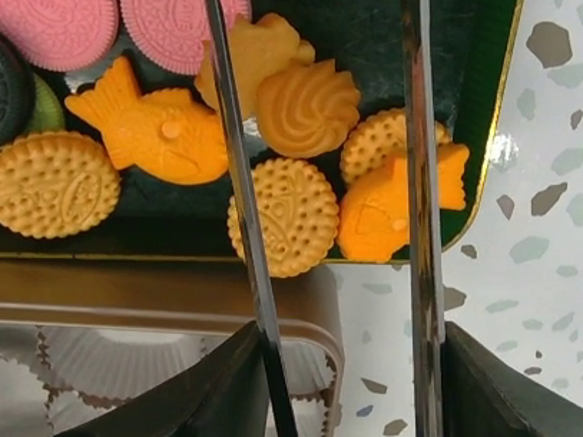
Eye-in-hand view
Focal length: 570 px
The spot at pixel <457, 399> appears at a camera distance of 4.3 inches.
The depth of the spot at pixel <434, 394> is 5.0 inches.
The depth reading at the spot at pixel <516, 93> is 9.1 inches.
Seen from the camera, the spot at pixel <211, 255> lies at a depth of 9.5 inches.
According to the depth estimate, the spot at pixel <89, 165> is 8.8 inches from the camera.
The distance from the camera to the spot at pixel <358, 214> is 8.6 inches.
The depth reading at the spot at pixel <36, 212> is 9.0 inches.
